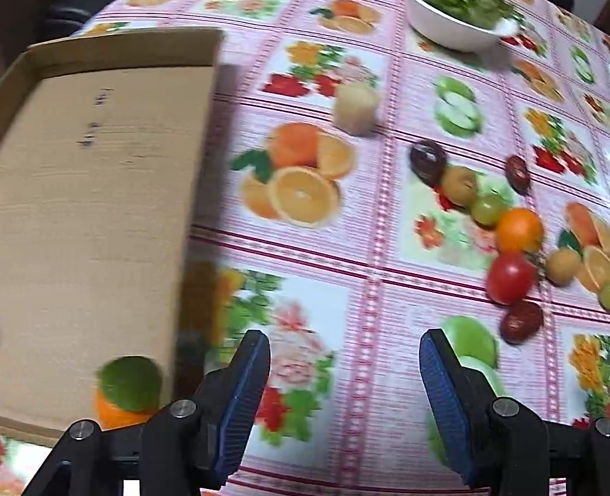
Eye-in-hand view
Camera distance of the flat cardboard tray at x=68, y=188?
202 mm
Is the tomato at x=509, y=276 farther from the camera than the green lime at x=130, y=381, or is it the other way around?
the tomato
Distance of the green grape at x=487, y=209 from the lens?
214 mm
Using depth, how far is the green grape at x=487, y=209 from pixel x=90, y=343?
250 mm
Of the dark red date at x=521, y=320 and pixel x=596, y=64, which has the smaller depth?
the dark red date at x=521, y=320
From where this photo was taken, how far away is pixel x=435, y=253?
213 mm
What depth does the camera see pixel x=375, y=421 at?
161 mm
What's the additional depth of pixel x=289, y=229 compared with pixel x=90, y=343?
51 mm
